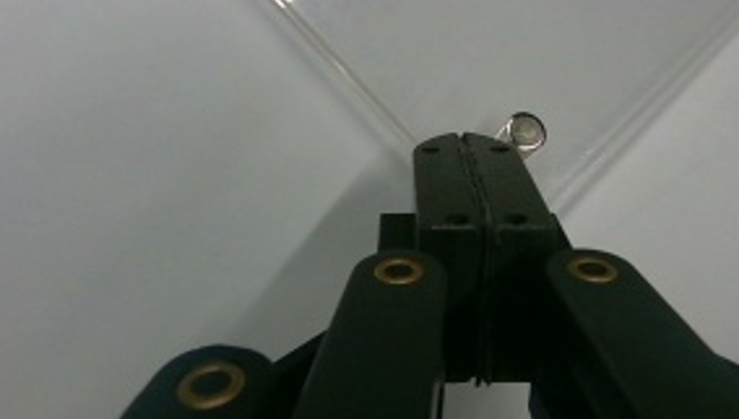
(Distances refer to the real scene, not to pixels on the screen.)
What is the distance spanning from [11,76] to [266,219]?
0.169 feet

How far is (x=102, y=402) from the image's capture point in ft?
0.306

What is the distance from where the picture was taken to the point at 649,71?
5.20 inches

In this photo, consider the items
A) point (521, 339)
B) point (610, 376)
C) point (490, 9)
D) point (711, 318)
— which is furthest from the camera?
point (490, 9)

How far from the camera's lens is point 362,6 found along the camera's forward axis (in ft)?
0.409

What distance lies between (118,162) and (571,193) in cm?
8.4

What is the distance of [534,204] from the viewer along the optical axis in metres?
0.086

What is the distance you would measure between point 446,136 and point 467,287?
35 millimetres

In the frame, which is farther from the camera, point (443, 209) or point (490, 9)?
point (490, 9)

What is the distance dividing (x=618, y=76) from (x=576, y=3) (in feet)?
0.069

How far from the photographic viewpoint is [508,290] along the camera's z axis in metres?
0.083

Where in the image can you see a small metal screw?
(526, 128)

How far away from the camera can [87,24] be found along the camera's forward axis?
0.111m

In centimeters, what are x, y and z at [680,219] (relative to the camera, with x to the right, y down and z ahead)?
(7.1, 0.2, 12.1)

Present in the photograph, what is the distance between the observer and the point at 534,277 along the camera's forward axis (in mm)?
82

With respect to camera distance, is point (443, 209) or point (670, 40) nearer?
point (443, 209)

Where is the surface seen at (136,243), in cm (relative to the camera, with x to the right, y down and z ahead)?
(-4.0, 0.6, 10.2)

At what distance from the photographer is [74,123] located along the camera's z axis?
10.6 centimetres
